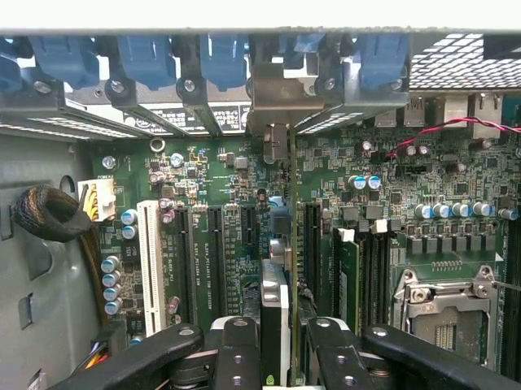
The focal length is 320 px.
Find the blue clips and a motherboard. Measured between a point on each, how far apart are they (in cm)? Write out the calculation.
Blue clips: pixel (219, 62), depth ≈ 8.4 cm
Motherboard: pixel (219, 174), depth ≈ 20.9 cm
Offset in the image plane ≈ 2.5 cm
Depth offset = 20.9 − 8.4 = 12.5 cm
Total distance = √(offset in the image plane² + depth offset²) = √(2.5² + 12.5²) = 12.7 cm
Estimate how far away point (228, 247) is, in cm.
21.4
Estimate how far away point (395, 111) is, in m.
0.194
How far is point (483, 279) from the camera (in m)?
0.225
